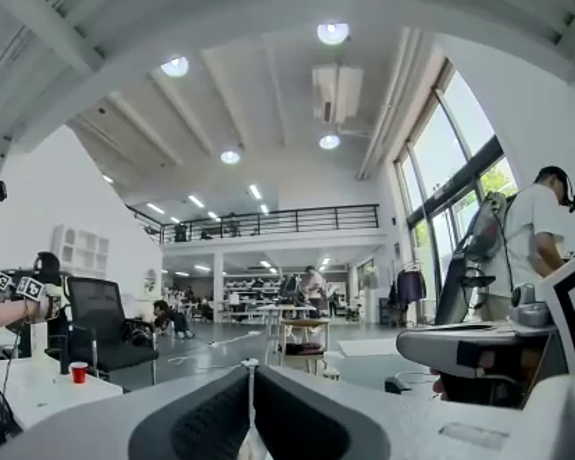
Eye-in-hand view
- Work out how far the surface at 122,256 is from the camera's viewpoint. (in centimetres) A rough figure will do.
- Its depth is about 333 cm.
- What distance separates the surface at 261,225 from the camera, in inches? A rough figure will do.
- I'd estimate 257 in.
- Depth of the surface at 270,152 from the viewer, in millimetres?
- The depth is 6901 mm.
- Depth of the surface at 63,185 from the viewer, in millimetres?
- That's 2181 mm.
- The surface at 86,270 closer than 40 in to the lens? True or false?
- False
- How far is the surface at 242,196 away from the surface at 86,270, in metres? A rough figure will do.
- Straight line: 5.23 m.
